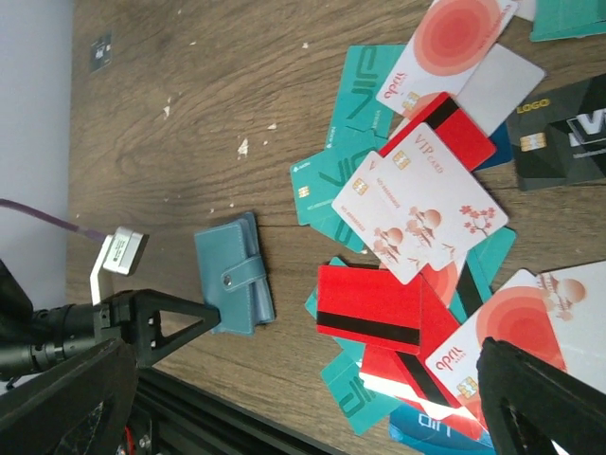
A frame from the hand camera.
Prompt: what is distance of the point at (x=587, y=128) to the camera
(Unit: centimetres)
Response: 19.2 centimetres

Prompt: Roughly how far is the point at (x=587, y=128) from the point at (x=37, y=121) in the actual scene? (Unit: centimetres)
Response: 85.1 centimetres

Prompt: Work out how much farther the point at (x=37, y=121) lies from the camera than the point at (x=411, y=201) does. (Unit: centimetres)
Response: 45.6 centimetres

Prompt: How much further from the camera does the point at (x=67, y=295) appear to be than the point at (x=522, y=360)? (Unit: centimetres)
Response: 59.4 centimetres

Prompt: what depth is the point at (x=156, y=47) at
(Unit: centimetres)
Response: 48.8 centimetres

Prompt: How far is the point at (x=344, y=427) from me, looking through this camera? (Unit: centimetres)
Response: 28.6 centimetres

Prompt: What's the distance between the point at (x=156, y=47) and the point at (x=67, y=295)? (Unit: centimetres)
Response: 47.2 centimetres

